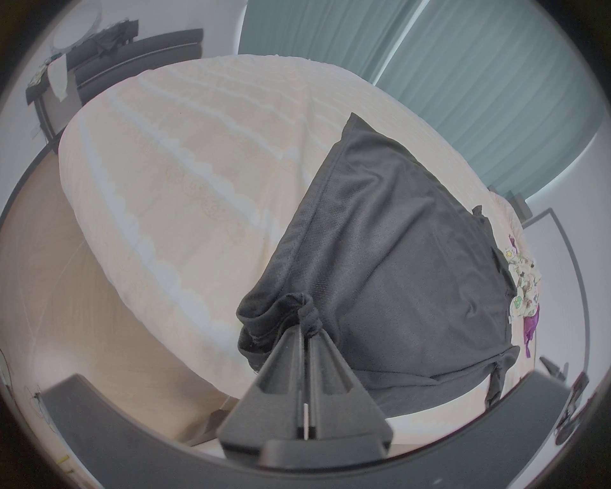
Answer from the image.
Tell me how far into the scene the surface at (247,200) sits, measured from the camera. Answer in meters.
Estimated at 0.130 m.
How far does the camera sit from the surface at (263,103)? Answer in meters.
0.210 m or so.
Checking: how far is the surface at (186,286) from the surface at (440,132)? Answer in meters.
Around 1.816 m.
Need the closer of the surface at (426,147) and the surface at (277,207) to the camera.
The surface at (277,207).
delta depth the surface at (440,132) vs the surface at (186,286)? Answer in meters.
Just about 0.893 m.
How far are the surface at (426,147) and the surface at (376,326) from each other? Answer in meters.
0.585 m
